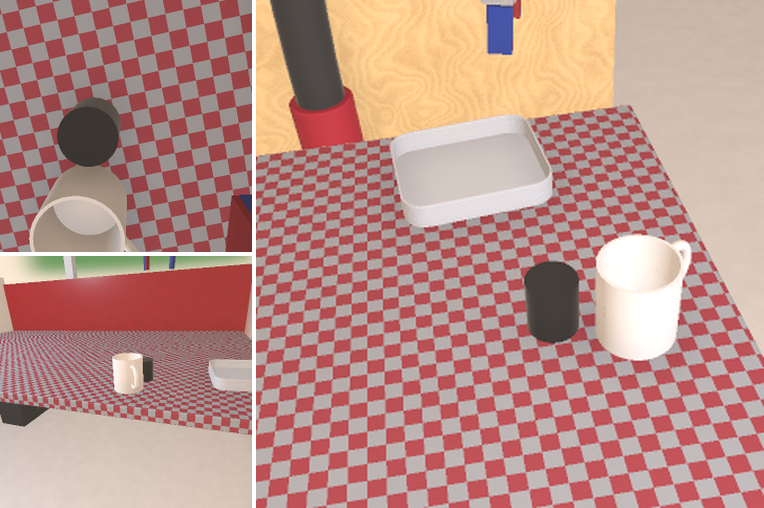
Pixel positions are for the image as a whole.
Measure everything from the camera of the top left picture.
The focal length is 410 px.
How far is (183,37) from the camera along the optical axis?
37.1 centimetres

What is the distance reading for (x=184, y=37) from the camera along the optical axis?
37.1 centimetres

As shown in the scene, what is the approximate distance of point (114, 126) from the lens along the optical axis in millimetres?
327

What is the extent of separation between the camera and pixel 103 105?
346mm

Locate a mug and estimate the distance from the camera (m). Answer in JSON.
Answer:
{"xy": [84, 229], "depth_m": 0.405}

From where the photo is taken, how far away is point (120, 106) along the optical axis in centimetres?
38.4

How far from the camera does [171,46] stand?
37.3 centimetres

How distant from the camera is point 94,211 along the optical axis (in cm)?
40.1

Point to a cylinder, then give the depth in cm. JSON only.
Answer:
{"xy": [90, 132], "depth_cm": 32.9}

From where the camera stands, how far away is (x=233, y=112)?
38.3 centimetres
